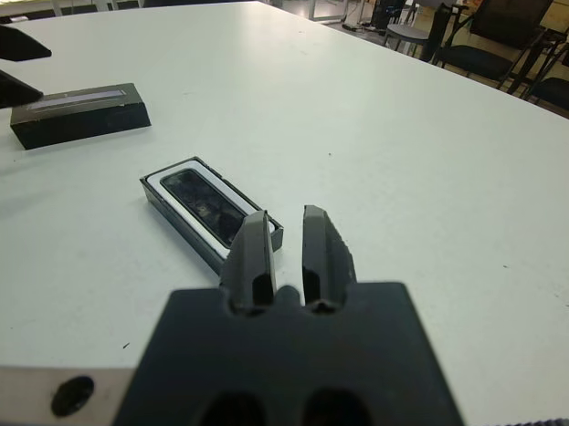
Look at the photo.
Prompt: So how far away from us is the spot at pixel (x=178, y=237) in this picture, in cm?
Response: 19.9

